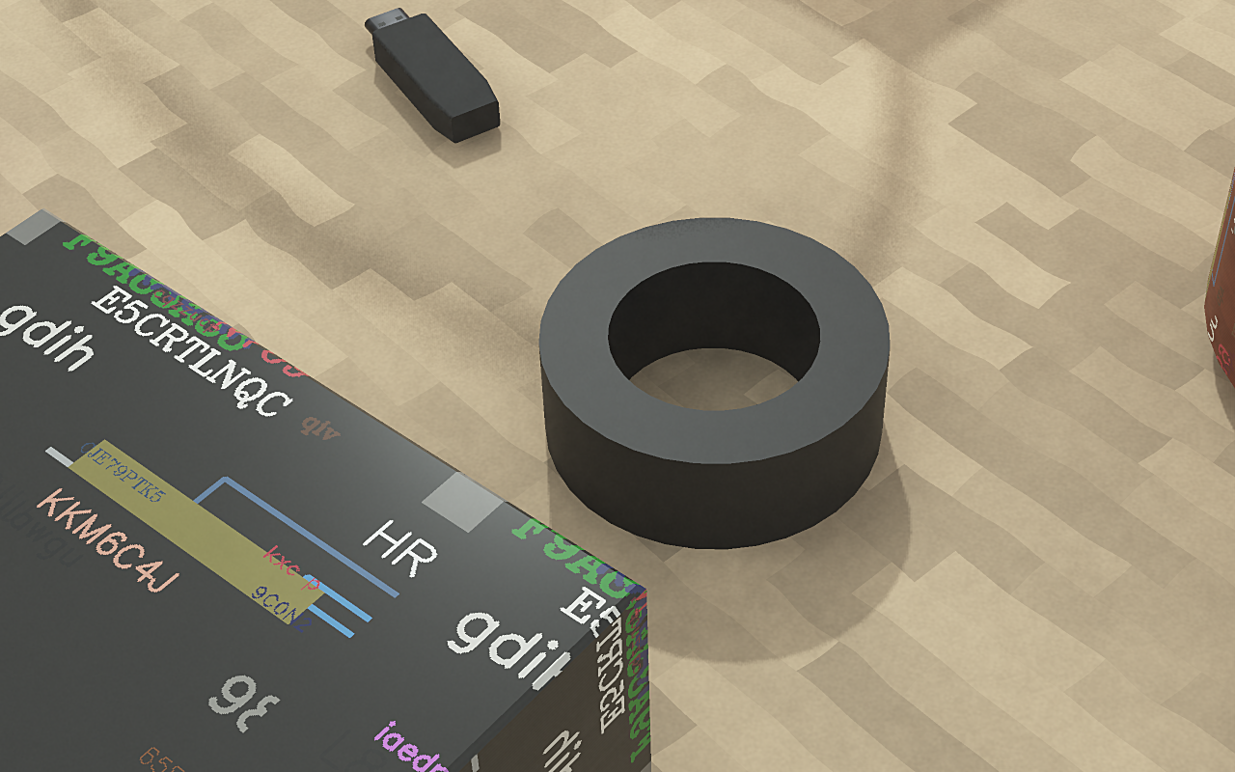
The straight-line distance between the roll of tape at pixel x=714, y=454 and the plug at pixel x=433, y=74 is 116 mm.
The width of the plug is 13 mm.
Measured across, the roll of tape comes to 51 mm.
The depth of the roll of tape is 300 mm.
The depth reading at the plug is 382 mm.
